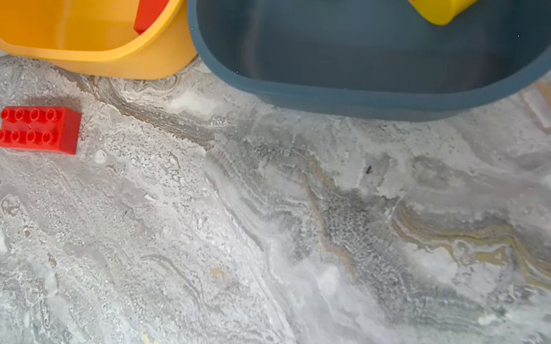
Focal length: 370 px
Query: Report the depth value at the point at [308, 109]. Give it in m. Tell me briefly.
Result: Estimated at 0.211 m.
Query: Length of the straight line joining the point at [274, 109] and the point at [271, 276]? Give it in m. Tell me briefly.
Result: Roughly 0.096 m in a straight line.
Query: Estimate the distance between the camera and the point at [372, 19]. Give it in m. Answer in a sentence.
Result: The depth is 0.234 m.
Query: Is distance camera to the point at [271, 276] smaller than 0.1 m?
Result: no
